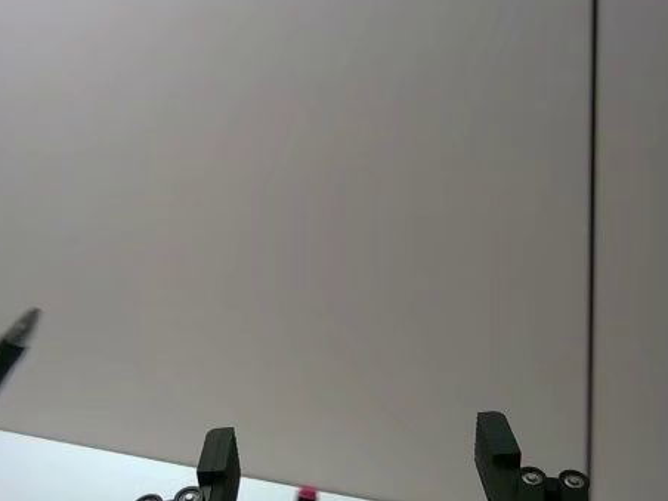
Question: Please give distance of the point at (330, 243) from the point at (615, 14). [mm] Reply in plain English.
Answer: The 3D distance between the point at (330, 243) and the point at (615, 14) comes to 275 mm.

Question: In this picture, how far from the camera is the point at (330, 243) in mm? Reply in plain English.
Answer: The depth of the point at (330, 243) is 516 mm.

Question: What's the as-the-crow-flies distance from the point at (138, 181) to the point at (25, 478) in mm? Reply in plain English.
Answer: The segment joining the point at (138, 181) and the point at (25, 478) has a length of 399 mm.

